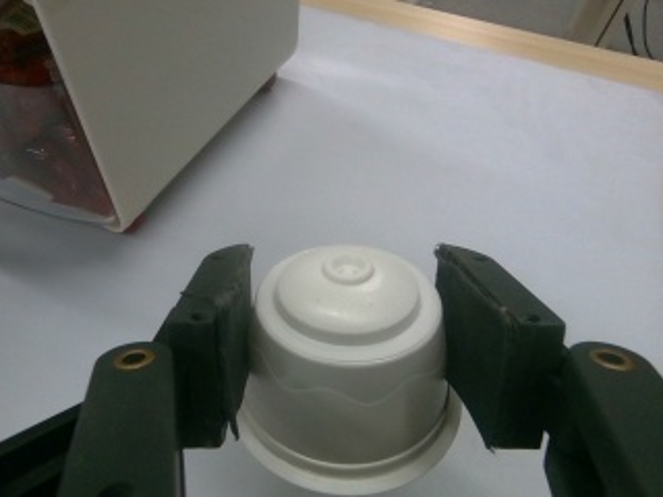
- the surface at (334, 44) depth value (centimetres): 30.6
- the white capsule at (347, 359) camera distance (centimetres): 7.8
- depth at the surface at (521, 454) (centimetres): 15.0
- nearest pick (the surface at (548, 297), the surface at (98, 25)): surface at (98, 25)
